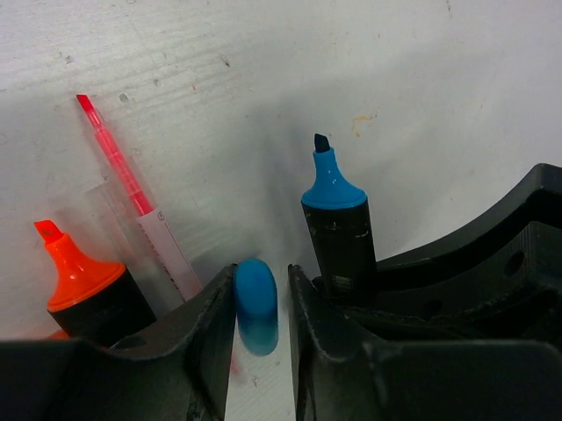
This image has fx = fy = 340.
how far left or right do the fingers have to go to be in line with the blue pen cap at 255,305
0.3 centimetres left
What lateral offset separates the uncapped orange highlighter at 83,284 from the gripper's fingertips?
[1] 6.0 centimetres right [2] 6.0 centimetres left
2
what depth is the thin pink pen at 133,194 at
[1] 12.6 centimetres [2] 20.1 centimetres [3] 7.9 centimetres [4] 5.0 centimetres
1
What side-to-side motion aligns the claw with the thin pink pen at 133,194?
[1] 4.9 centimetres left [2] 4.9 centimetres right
1
